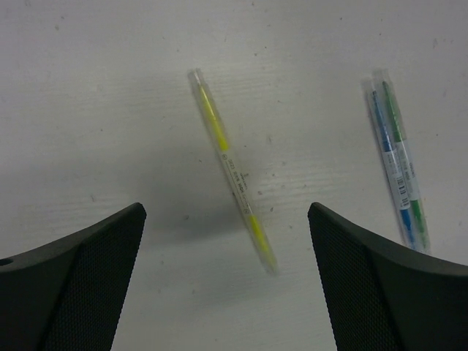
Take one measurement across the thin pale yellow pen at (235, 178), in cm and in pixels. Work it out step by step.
Real span ≈ 15.1 cm
Opposite edges: (193, 71), (273, 272)
Span in pixels = √((273 - 193)² + (272 - 71)²) = 216 px
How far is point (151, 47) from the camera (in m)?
0.173
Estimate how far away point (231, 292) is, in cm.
20.8
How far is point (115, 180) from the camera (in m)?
0.182
